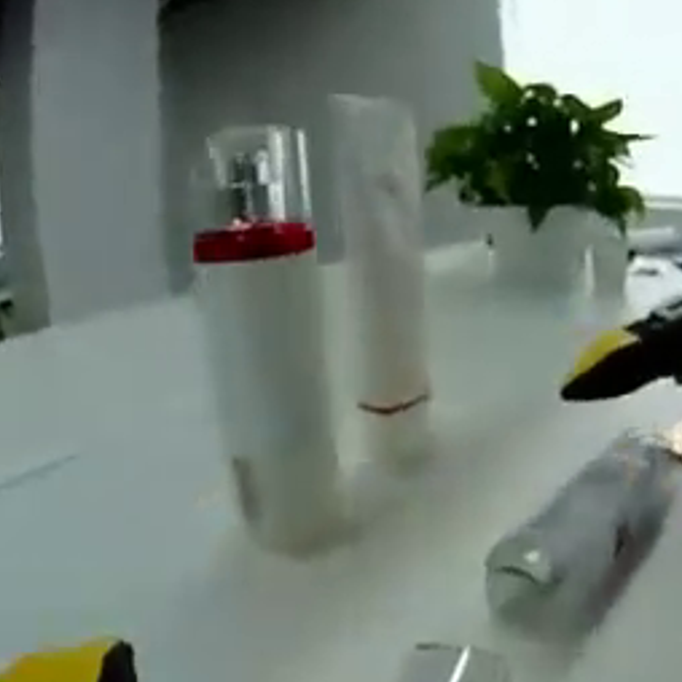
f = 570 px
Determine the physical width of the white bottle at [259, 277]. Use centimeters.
4.3
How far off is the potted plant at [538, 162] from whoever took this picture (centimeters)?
82.6
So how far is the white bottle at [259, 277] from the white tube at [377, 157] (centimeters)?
10.4
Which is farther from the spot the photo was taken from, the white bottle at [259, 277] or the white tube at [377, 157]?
white tube
